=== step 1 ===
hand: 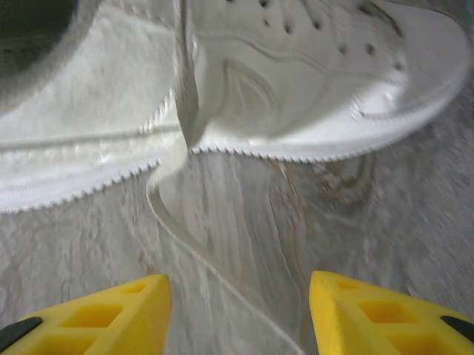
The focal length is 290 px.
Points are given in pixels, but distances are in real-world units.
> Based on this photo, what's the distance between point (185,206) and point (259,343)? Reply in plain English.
It comes to 8 centimetres.
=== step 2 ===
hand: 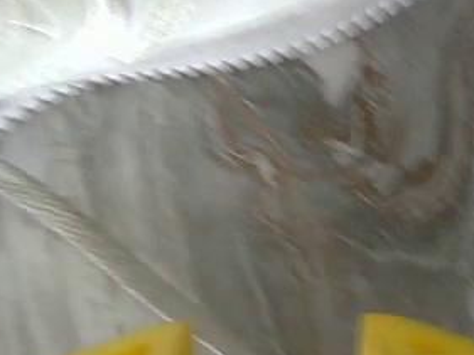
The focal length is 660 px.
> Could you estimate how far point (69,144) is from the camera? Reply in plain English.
19 centimetres, roughly.
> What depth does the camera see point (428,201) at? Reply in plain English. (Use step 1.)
18 centimetres.
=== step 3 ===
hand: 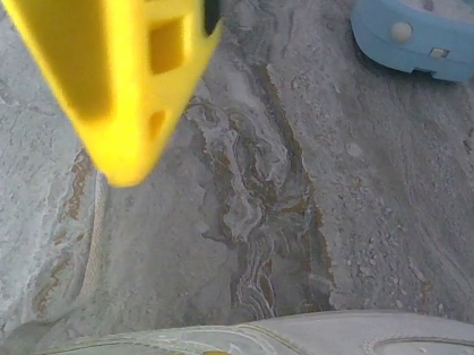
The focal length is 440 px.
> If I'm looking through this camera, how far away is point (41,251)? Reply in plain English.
It's 20 centimetres away.
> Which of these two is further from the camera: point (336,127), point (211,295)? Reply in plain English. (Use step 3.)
Point (336,127).
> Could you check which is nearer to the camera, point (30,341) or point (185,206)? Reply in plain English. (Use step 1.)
Closer: point (30,341)
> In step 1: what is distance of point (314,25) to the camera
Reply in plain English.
Close to 10 centimetres.
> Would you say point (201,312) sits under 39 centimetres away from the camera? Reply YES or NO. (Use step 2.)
YES
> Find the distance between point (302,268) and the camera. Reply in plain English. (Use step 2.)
Point (302,268) sits about 18 centimetres away.
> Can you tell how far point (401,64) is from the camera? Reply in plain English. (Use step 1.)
It's roughly 12 centimetres from the lens.
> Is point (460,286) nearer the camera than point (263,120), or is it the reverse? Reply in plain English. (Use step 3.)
Should be point (460,286).
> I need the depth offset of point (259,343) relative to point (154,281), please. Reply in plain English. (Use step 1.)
By about 6 centimetres.
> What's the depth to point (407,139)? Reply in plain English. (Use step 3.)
Maybe 30 centimetres.
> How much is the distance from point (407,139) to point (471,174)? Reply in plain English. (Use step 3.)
About 4 centimetres apart.
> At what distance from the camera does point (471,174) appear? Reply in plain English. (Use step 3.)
Point (471,174) sits about 30 centimetres away.
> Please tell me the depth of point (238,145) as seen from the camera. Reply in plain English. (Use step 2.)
It's roughly 18 centimetres from the lens.
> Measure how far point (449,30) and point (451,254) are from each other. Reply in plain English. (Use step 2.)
Just about 7 centimetres.
